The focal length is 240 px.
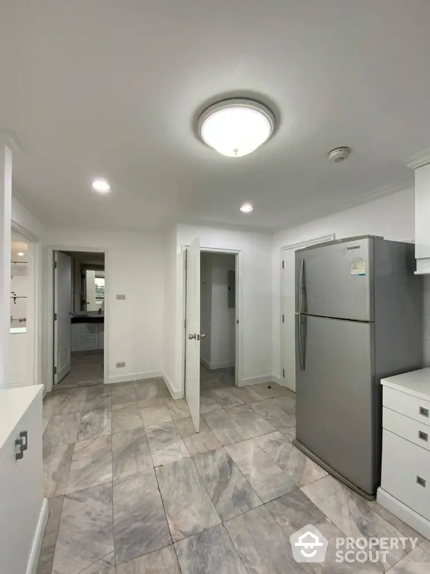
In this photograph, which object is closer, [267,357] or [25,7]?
[25,7]

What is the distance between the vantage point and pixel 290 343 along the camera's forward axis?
3480 mm

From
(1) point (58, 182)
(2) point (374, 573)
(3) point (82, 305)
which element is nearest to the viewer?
(2) point (374, 573)

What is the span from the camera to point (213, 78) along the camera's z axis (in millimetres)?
1052

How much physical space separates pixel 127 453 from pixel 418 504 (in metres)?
2.13

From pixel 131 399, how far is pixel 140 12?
3.51m

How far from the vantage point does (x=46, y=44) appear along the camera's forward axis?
905 millimetres

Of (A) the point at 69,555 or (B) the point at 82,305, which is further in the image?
(B) the point at 82,305

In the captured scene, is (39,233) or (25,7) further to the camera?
(39,233)

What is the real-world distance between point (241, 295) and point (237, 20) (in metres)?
3.00

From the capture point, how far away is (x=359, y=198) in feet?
7.91

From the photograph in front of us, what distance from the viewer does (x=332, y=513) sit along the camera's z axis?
155 centimetres

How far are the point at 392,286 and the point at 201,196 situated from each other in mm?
1832

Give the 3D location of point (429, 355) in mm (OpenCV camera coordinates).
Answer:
(1741, 556, 1915)

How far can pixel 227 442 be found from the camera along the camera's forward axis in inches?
88.9

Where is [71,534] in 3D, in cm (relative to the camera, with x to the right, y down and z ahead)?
(-85, 146, 140)

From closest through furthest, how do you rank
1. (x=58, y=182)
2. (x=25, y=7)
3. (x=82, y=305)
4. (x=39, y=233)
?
(x=25, y=7)
(x=58, y=182)
(x=39, y=233)
(x=82, y=305)

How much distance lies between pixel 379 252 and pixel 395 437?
1.24 m

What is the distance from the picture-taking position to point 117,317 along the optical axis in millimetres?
3732

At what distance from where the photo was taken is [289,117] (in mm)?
1286

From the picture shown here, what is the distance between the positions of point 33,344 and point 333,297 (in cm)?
349

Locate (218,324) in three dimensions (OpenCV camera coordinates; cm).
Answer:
(7, 71, 454)

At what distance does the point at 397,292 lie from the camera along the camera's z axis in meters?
1.78
